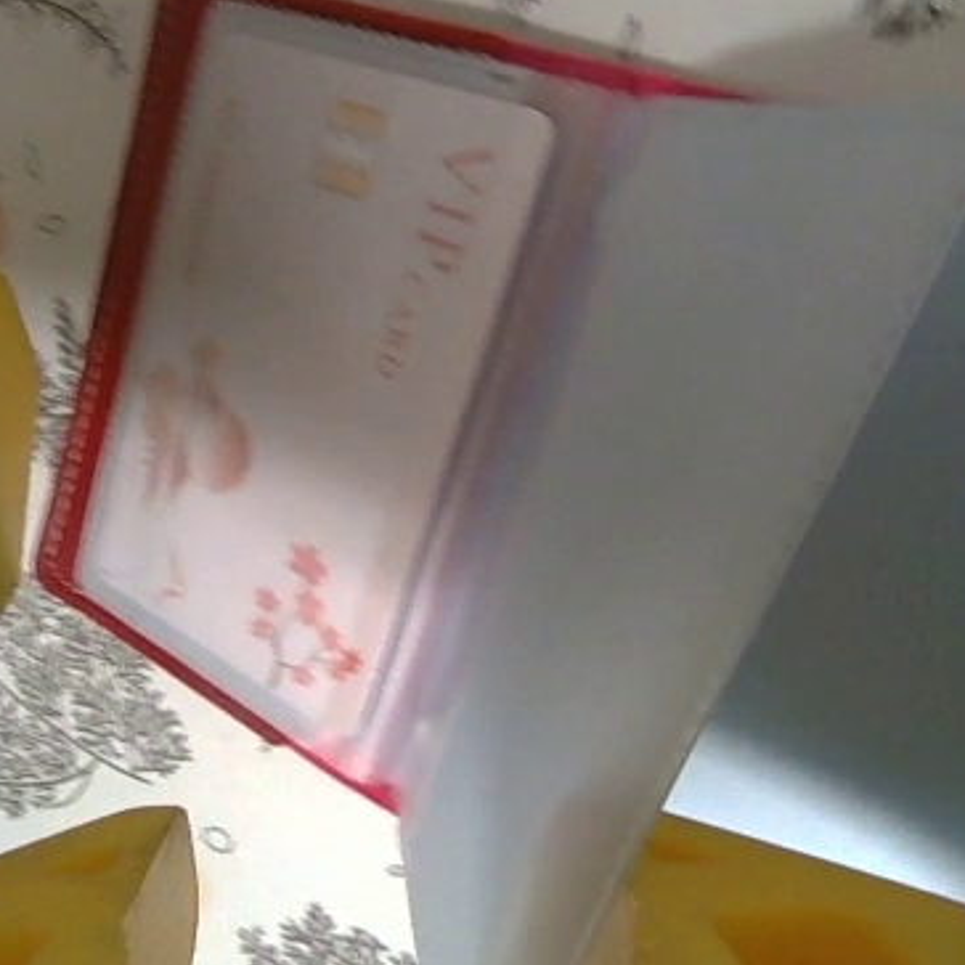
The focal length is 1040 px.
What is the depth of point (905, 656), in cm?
11.0
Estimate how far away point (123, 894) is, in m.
0.07
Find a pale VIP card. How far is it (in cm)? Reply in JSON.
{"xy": [348, 202], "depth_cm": 13.8}
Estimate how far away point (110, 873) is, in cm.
7.7
